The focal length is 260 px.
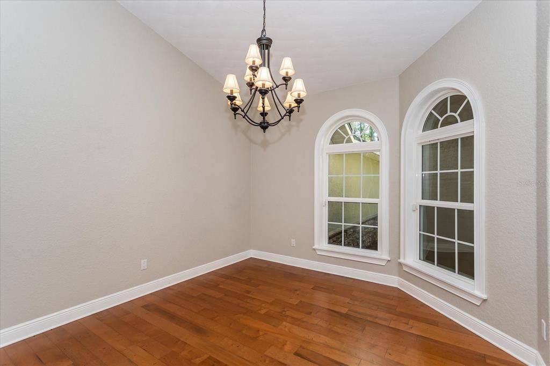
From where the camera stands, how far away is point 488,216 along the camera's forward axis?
7.27ft

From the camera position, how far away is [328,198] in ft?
13.4

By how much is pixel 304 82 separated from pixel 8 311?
4055 mm

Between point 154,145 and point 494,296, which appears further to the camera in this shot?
point 154,145

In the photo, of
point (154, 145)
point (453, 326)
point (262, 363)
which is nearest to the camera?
point (262, 363)

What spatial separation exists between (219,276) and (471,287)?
3.00 m

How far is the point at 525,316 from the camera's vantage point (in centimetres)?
193

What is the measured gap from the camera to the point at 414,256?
10.5 ft

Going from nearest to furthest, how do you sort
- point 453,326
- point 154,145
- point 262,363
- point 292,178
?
point 262,363 < point 453,326 < point 154,145 < point 292,178

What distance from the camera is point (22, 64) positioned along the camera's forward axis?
88.5 inches

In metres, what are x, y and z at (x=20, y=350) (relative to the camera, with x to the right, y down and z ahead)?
(-2.06, 1.35, 2.08)

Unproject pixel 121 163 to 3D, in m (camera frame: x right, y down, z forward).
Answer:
(-1.75, -0.22, 2.93)

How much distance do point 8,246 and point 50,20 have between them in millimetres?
2072

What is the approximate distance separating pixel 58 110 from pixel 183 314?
2338mm

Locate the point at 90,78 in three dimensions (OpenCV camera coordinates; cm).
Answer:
(-192, -109, 269)

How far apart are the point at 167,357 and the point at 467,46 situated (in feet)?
12.2

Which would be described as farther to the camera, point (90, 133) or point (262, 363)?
point (90, 133)

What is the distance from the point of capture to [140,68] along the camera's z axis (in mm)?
3141

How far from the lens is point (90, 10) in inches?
106

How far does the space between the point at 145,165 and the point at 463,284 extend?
3670mm

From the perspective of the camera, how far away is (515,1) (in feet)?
6.46

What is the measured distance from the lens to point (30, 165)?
229cm

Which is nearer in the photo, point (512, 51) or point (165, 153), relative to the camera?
point (512, 51)
